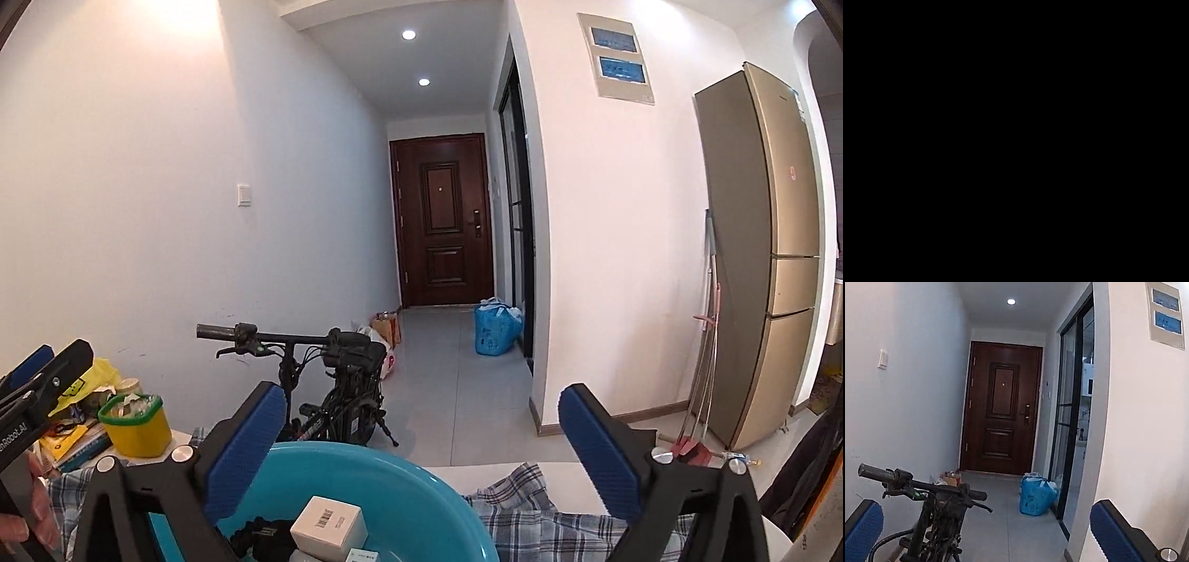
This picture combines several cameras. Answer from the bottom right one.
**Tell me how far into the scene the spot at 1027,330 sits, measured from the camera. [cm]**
Approximately 402.8 centimetres.

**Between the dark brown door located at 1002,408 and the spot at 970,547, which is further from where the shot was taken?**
The farther one is the dark brown door located at 1002,408.

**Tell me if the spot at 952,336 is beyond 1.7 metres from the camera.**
Yes

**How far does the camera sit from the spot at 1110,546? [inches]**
Somewhere near 3.7 inches.

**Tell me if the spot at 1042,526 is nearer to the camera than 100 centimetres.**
No

